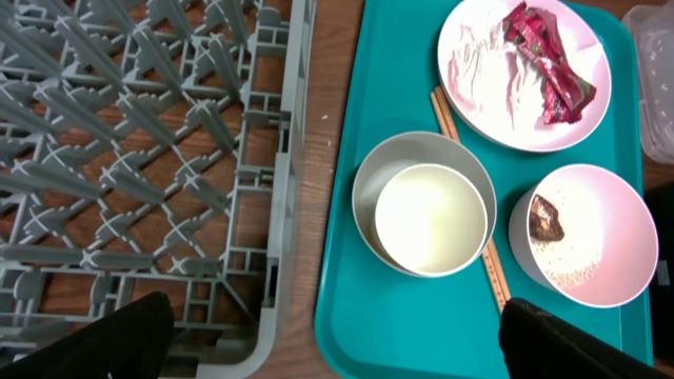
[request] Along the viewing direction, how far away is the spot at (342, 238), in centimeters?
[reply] About 31.0 centimeters from the camera.
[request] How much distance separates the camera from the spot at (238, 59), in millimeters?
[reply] Around 327 millimeters.
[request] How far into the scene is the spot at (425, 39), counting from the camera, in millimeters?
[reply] Roughly 365 millimeters.
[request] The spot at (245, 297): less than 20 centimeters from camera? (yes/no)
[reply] No
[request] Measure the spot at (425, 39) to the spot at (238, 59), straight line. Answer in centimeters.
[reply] The distance is about 19.7 centimeters.
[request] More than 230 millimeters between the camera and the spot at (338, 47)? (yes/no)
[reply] Yes
